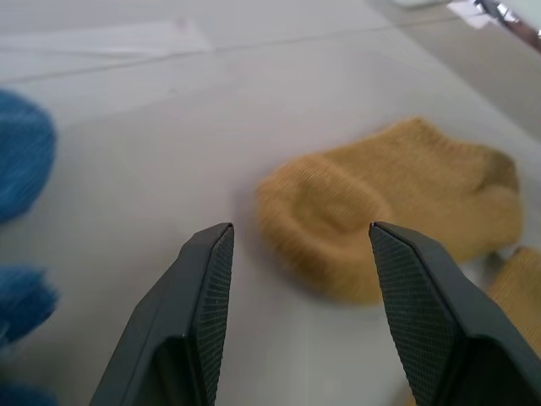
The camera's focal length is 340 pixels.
* **distance point x=427, y=195 to point x=469, y=340 (centimeters):** 14
* **distance point x=186, y=72 to point x=67, y=60 (centimeters):** 6
* **distance point x=523, y=248 to point x=73, y=348 (centimeters):** 21
* **more distant of point x=73, y=348 / point x=67, y=60:** point x=67, y=60
* **point x=397, y=183 distance from viewpoint (centimeters):** 18
